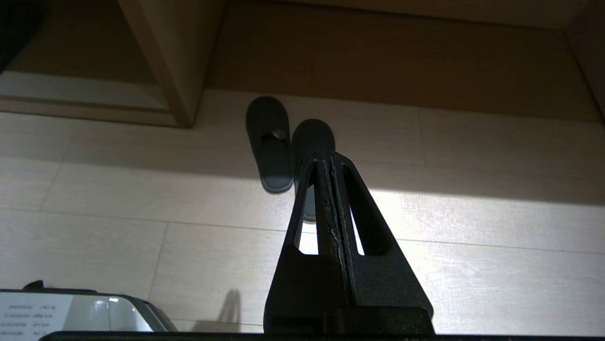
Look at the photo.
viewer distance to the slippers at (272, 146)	30 in
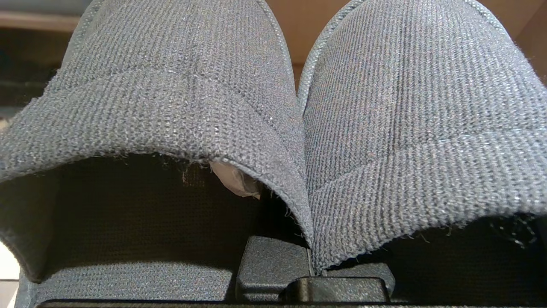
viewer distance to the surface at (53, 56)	39 in
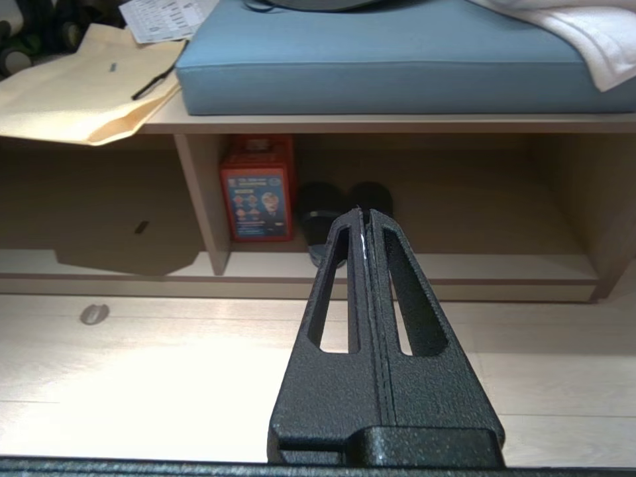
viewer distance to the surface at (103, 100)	28 in
